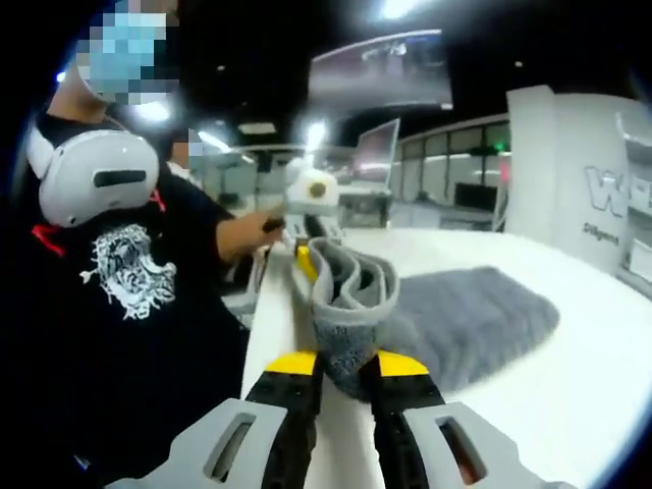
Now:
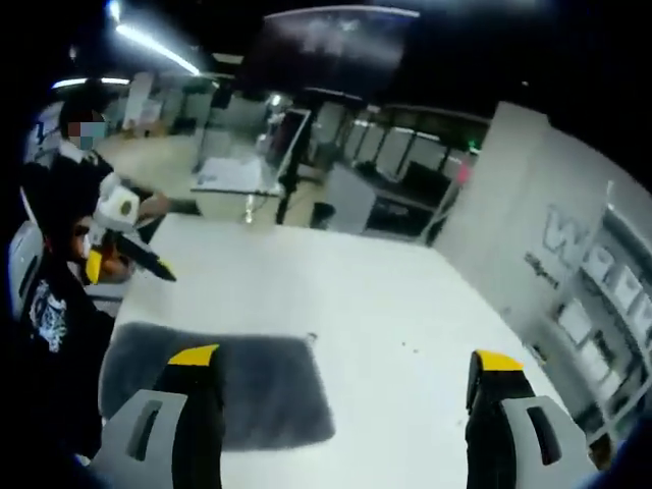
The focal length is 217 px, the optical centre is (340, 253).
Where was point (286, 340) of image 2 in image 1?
[477, 271]
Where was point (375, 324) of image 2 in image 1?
[517, 268]
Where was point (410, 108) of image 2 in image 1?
[436, 132]
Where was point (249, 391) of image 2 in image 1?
[483, 302]
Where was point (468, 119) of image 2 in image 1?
[488, 123]
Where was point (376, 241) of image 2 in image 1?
[473, 232]
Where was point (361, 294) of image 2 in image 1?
[493, 255]
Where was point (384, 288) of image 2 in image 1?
[504, 252]
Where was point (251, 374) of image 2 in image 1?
[473, 292]
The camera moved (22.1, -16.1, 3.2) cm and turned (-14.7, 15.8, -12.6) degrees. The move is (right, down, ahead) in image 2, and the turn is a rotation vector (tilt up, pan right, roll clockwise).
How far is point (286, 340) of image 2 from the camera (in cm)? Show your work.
Same point in image 1: (477, 271)
Lens distortion: too large to triangulate
Depth ≈ 32.9 cm
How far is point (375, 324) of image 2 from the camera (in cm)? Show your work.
Same point in image 1: (517, 268)
Lens distortion: too large to triangulate
Depth ≈ 47.1 cm
